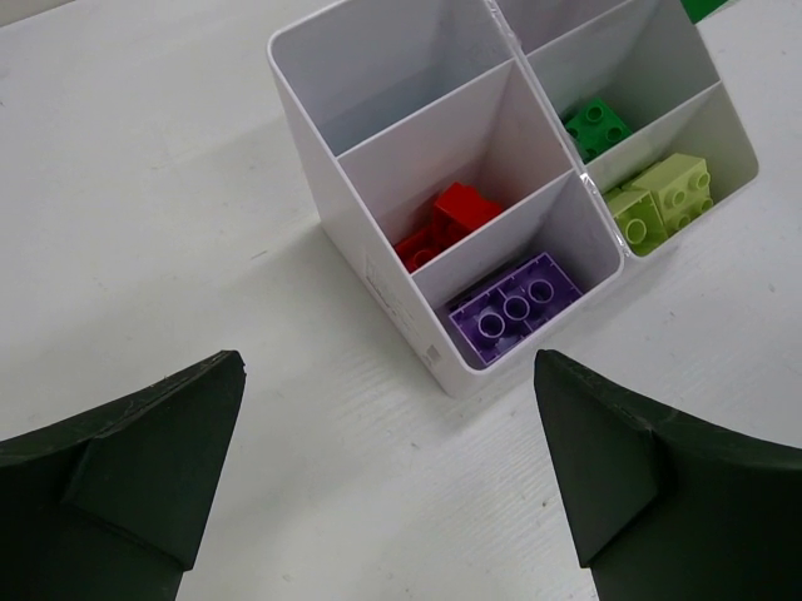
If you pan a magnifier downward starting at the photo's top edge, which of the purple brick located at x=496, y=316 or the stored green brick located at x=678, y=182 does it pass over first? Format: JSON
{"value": "the stored green brick"}
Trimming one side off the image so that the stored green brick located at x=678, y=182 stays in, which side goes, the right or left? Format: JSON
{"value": "left"}
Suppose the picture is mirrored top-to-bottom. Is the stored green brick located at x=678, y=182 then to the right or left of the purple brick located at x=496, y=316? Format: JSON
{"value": "right"}
